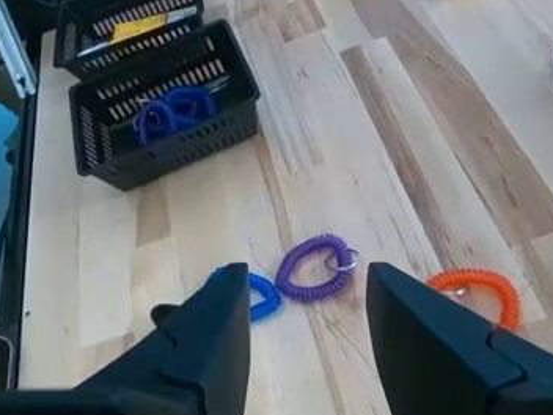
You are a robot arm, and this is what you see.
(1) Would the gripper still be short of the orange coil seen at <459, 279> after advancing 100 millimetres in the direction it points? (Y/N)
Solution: Y
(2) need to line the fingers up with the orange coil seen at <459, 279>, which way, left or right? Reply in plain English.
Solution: I'm going with right.
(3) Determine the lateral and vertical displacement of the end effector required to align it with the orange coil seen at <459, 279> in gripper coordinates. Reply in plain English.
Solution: The gripper should go 110 millimetres to the right and 109 millimetres down.
